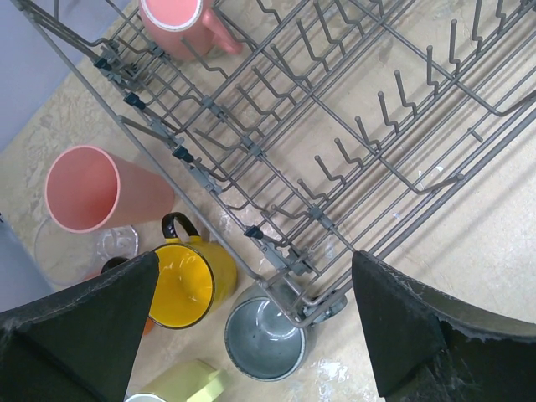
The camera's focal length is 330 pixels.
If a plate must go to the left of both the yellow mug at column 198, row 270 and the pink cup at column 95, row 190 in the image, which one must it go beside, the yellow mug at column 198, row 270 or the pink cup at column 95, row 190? The pink cup.
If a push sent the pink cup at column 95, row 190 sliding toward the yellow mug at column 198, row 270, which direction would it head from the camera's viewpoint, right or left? Right.
